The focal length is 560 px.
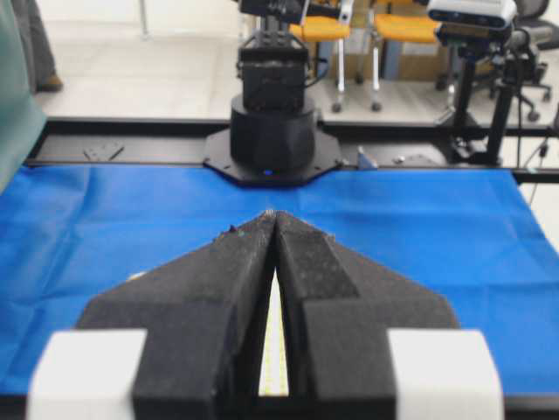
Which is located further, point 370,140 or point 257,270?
point 370,140

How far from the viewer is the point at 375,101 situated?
3246mm

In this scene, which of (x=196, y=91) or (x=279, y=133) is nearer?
(x=279, y=133)

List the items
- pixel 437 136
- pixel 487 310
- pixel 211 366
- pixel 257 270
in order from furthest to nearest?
pixel 437 136
pixel 487 310
pixel 257 270
pixel 211 366

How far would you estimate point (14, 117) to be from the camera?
0.678 meters

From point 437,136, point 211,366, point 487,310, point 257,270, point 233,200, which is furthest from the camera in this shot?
point 437,136

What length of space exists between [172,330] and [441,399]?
3.9 centimetres

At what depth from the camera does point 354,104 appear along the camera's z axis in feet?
10.825

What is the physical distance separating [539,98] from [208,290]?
362.3 cm

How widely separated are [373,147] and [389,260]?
1.034 feet

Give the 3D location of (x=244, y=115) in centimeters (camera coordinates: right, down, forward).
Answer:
(-3.4, -12.2, 74.4)

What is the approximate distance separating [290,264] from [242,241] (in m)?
0.016

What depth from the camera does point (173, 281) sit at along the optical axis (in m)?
0.102

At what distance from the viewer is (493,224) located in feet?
2.255

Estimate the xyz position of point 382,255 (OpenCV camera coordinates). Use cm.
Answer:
(12.9, 5.6, 63.6)

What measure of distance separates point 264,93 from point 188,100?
274.4 centimetres

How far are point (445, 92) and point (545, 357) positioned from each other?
327.6 cm

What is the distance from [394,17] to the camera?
10.649ft

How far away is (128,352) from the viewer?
3.00 inches

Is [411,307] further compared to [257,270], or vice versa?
[257,270]

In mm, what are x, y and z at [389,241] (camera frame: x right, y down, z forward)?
(142, 41, 660)

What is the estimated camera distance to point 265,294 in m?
0.147

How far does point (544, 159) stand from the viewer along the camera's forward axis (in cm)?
85.7
